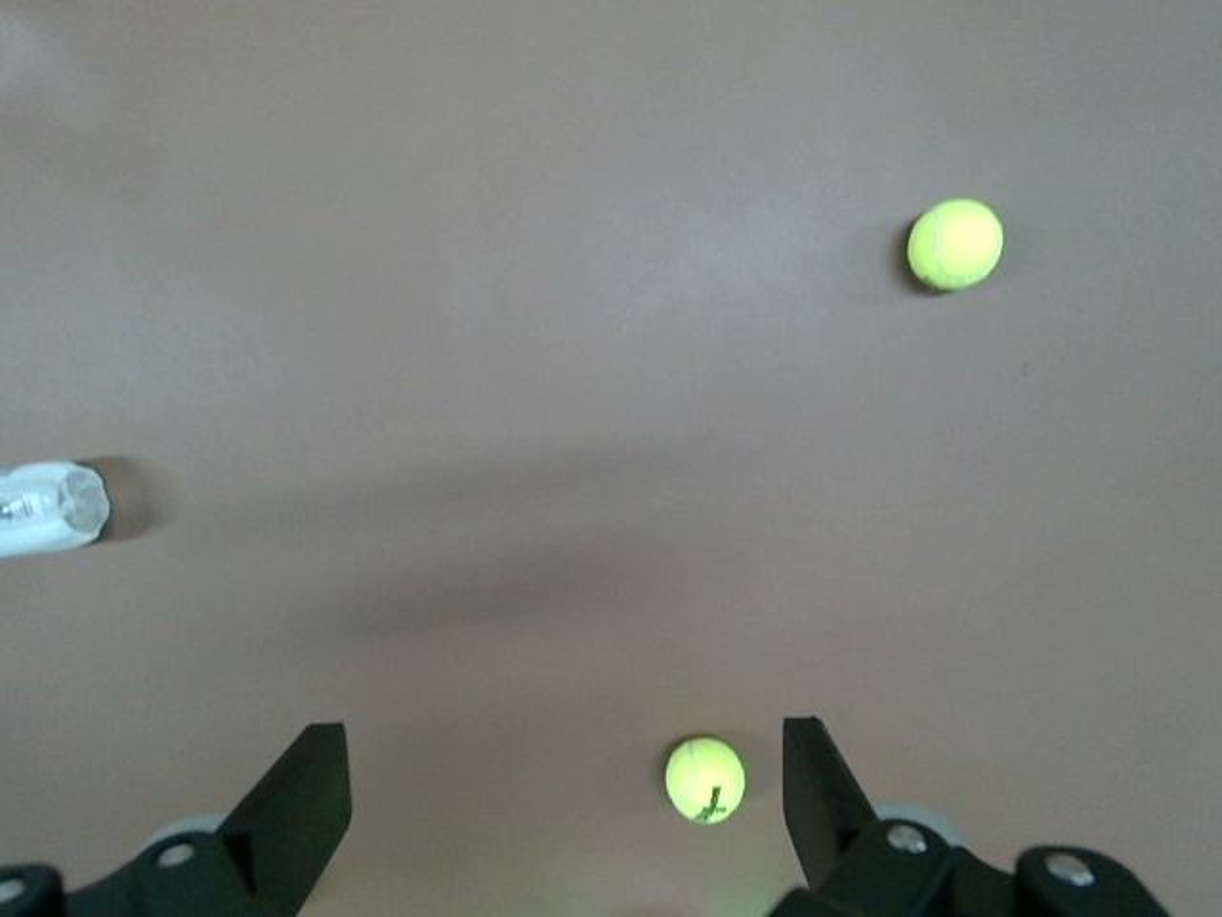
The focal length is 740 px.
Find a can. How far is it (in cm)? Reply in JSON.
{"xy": [48, 505], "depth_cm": 59.0}
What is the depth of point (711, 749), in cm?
64.0
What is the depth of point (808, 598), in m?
0.65
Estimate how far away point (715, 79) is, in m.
0.58
